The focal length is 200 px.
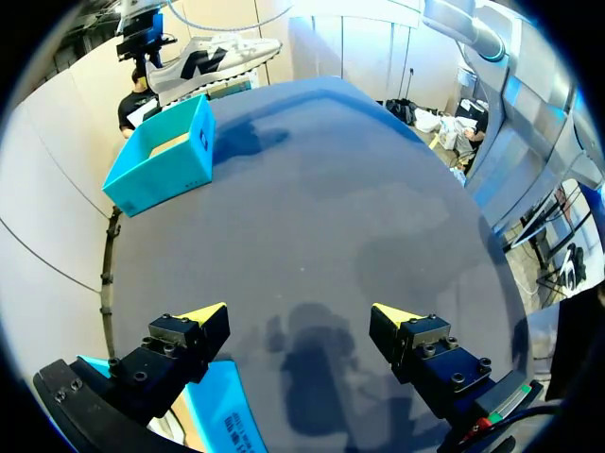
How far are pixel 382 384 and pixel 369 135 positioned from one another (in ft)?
1.998

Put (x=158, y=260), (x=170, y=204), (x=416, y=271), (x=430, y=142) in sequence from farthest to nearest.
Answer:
(x=430, y=142) → (x=170, y=204) → (x=158, y=260) → (x=416, y=271)

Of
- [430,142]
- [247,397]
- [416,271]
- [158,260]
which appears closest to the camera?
[247,397]

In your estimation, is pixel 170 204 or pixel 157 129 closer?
pixel 170 204

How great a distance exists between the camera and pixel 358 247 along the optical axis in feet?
1.144

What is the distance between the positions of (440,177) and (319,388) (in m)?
0.551

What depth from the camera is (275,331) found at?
0.939 feet

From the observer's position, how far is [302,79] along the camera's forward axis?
829 millimetres

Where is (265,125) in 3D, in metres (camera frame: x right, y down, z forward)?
(-0.115, -0.343, 0.579)

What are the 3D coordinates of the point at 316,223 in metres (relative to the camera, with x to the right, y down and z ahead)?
(0.030, -0.015, 0.381)

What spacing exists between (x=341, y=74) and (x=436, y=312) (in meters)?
2.364

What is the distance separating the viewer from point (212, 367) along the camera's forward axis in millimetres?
249

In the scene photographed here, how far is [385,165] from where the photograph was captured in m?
0.452

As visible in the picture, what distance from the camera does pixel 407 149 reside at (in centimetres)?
48.5

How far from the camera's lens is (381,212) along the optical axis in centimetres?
38.3

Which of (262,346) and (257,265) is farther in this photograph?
(257,265)

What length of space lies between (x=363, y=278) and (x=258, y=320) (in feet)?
0.613

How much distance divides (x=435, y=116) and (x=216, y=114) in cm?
238.6

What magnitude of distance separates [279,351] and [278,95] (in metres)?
0.894

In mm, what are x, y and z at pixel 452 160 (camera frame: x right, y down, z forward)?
(1606, -747, 1571)

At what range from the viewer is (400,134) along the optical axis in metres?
0.525

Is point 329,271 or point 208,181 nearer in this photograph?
point 329,271

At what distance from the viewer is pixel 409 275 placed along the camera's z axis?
314 mm
